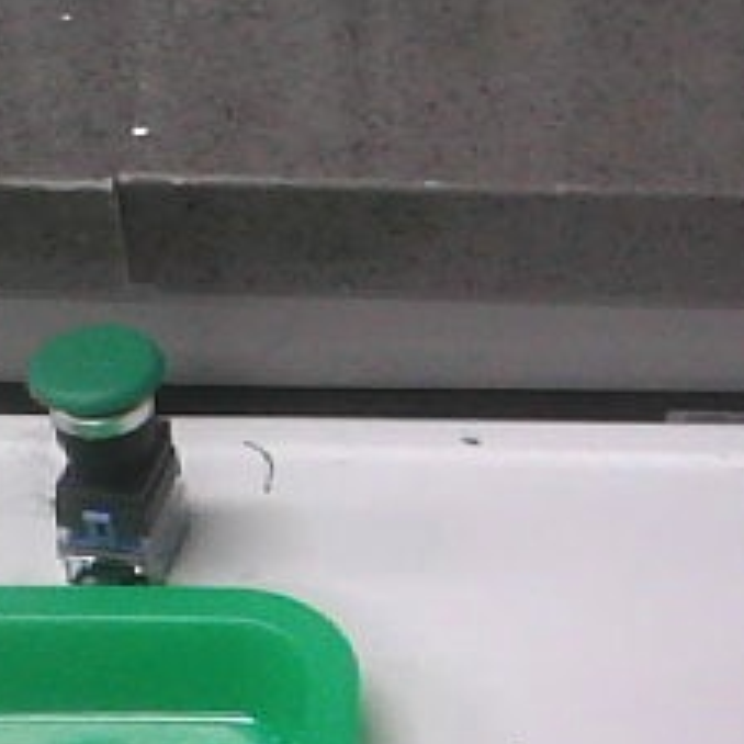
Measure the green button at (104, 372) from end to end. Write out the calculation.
Actual span ≈ 3.8 cm
Edges: (27, 372), (162, 372)
Span in pixels = 162 - 27 = 135 px
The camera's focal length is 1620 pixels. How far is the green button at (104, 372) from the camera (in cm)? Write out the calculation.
Distance from the camera = focal length × actual span / span in pixels = 1620 × 3.8 / 135 = 45.6 cm
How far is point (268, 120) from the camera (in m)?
0.530
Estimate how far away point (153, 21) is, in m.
0.581
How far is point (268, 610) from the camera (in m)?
0.449
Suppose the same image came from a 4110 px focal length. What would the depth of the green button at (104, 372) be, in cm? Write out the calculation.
Distance from the camera = focal length × actual span / span in pixels = 4110 × 3.8 / 135 = 115.7 cm
